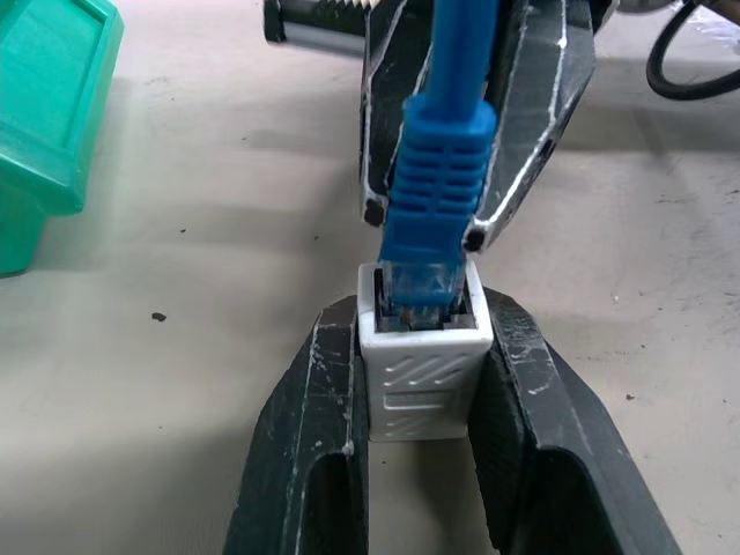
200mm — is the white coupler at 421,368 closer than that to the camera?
yes
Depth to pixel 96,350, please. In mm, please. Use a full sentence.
Looking through the camera, pixel 96,350 is about 101mm away.
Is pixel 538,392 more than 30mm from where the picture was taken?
yes
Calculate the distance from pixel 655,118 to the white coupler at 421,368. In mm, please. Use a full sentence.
From pixel 655,118 to the white coupler at 421,368 it is 146mm.
